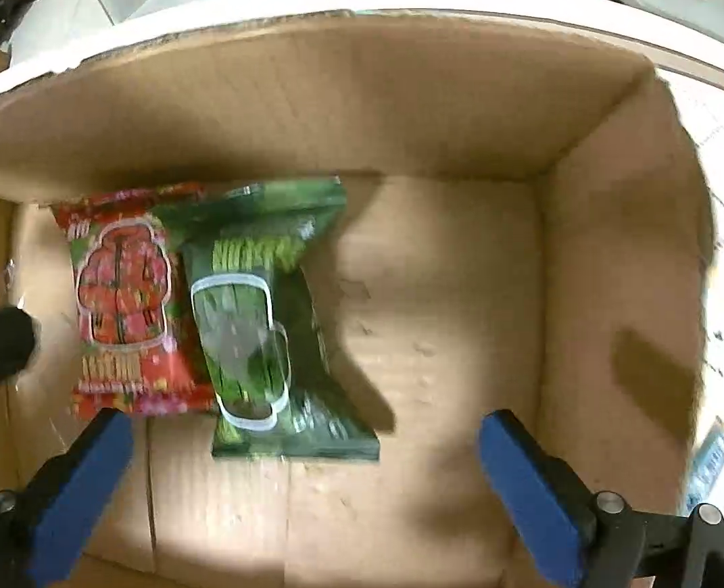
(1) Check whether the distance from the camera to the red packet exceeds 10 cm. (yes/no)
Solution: yes
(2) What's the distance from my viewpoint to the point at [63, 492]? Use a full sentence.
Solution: Judging by eye, the point at [63, 492] is 6.2 cm from the camera.
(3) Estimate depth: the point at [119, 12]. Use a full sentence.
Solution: The estimated depth of the point at [119, 12] from the camera is 47.3 cm.
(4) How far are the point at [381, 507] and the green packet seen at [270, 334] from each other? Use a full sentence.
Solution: The point at [381, 507] and the green packet seen at [270, 334] sit about 10.9 cm from each other.
